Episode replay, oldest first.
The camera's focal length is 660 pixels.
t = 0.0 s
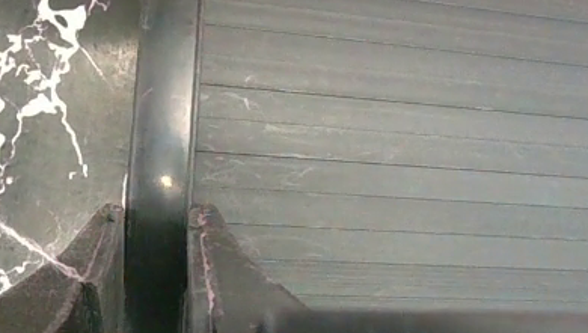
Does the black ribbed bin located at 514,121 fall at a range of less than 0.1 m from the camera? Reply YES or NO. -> NO
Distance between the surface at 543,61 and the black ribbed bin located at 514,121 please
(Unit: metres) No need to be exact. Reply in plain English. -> About 0.02 m, straight-line.
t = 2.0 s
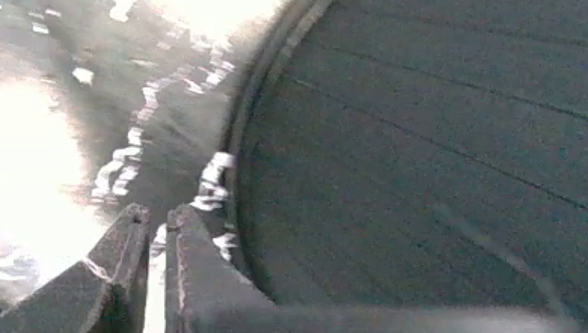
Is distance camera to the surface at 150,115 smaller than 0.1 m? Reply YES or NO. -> NO
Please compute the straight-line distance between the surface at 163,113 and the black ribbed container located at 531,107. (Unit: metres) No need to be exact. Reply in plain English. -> ~0.17 m
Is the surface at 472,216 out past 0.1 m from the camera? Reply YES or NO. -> YES
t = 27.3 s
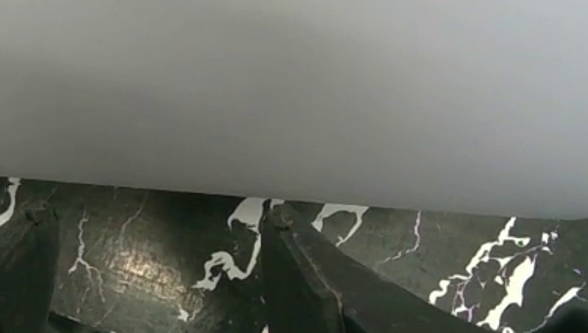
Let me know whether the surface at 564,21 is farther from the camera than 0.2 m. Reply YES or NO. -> NO
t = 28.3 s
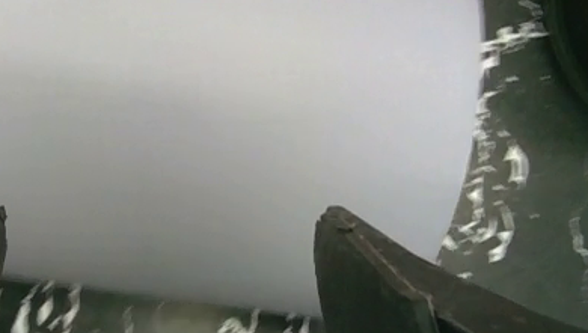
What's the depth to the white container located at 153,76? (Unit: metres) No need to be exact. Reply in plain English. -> It's about 0.24 m away.
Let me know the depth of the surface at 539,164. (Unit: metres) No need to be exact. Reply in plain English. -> About 0.47 m from the camera.
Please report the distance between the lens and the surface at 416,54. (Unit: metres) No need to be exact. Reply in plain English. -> About 0.27 m.
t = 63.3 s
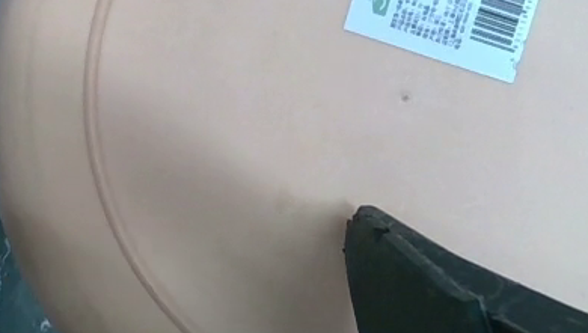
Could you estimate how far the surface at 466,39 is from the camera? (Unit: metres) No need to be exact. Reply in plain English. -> The depth is 0.16 m.
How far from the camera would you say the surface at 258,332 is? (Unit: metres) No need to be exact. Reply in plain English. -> Looks like 0.15 m.
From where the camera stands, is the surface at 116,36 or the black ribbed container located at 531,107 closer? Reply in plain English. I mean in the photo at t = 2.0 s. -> The black ribbed container located at 531,107 is nearer.
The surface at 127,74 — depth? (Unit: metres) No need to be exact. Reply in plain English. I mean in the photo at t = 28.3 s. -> 0.24 m.
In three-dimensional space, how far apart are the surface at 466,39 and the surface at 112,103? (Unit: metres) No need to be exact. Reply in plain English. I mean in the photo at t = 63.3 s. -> About 0.08 m apart.
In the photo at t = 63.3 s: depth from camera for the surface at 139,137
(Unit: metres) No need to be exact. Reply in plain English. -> 0.15 m.
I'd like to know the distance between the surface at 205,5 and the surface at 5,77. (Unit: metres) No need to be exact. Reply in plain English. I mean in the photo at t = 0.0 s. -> 0.23 m
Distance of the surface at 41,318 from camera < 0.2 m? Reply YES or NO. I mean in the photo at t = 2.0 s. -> YES
